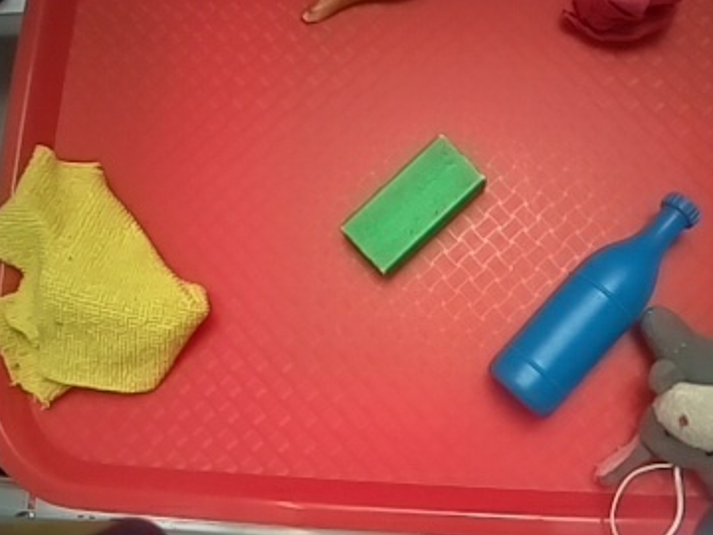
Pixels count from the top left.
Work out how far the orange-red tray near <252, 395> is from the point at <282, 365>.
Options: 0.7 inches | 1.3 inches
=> 0.7 inches
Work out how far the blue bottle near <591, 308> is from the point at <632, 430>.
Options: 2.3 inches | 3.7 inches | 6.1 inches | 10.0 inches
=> 2.3 inches
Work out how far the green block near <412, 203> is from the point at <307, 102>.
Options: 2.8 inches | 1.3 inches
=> 2.8 inches
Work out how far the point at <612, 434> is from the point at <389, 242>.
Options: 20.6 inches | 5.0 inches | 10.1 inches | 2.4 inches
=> 5.0 inches
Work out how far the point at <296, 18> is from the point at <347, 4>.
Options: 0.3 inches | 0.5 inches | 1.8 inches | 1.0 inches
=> 1.0 inches
